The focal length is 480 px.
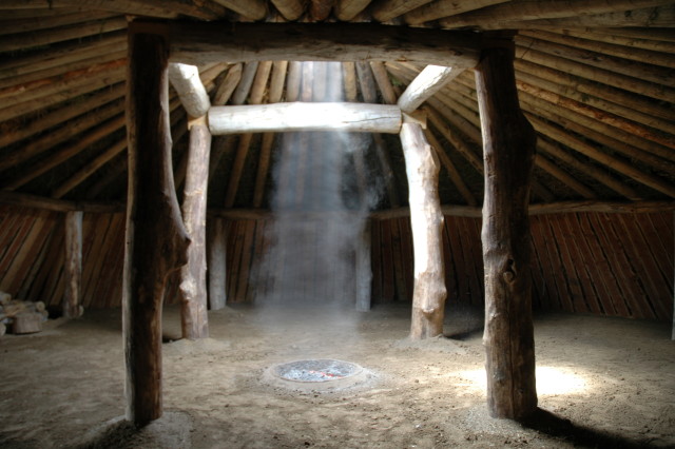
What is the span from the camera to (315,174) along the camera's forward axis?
902 centimetres

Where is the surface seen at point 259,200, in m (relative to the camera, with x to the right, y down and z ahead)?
(-1.44, -0.44, 8.98)

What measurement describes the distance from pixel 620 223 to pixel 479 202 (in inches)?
84.0

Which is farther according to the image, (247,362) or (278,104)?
(278,104)

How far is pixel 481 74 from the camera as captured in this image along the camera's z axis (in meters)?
3.68

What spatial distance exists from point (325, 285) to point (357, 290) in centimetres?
89

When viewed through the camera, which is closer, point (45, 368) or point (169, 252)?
point (169, 252)

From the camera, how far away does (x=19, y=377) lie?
4355mm

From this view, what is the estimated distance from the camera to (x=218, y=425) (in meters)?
3.22

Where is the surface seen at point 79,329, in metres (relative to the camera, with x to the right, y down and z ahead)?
(-3.57, 1.45, 6.70)

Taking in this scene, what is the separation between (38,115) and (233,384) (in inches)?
140

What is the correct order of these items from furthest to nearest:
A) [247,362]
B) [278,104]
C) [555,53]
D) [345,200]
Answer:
[345,200]
[278,104]
[247,362]
[555,53]

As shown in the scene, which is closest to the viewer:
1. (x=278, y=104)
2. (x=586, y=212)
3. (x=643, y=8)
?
(x=643, y=8)

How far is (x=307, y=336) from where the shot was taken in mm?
6555

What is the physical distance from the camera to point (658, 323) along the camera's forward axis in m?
6.52

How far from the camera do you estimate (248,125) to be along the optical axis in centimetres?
595

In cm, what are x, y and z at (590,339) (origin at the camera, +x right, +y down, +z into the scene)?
(308, 141, 590)

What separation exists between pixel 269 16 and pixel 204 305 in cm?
344

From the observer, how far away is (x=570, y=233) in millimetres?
7449

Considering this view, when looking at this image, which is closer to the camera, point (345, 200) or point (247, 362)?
point (247, 362)

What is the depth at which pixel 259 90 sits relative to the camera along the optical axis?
5.94 meters

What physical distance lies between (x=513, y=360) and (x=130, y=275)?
2.54m

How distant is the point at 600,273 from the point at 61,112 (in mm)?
7384
